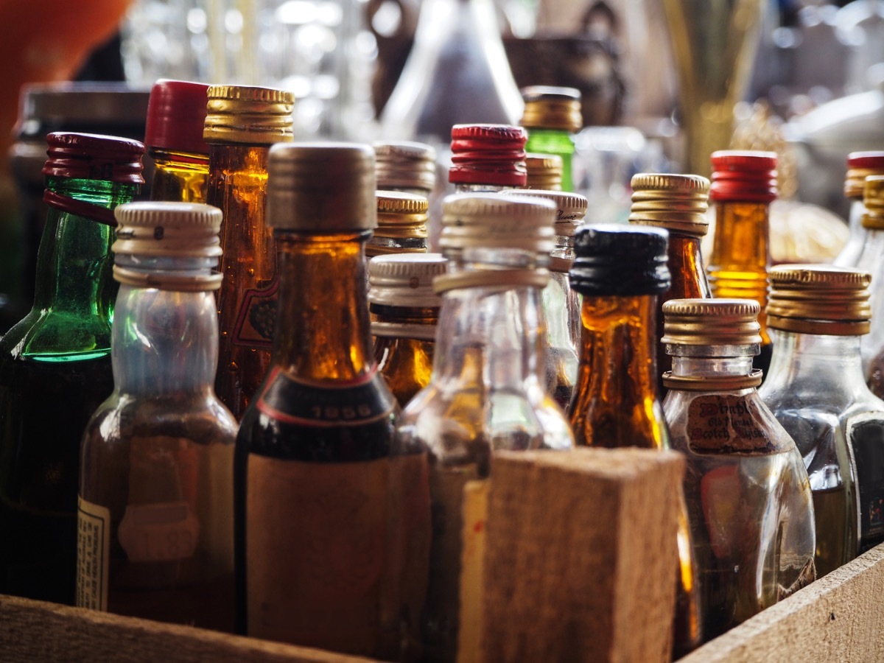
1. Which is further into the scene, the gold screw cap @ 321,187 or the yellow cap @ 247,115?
yellow cap
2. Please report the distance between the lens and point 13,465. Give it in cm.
34.9
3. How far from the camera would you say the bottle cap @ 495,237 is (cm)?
28.4
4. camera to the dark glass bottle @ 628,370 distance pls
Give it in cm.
31.3
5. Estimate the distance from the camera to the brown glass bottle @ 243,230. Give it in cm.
35.4
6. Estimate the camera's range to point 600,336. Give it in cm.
31.2
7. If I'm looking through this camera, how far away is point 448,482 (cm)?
29.6
